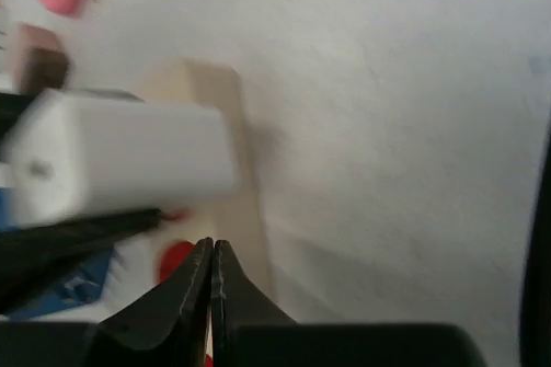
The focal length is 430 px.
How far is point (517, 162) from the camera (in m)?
0.118
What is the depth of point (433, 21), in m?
0.132
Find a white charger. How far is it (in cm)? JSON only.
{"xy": [85, 155], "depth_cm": 10.7}
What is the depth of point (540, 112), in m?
0.114
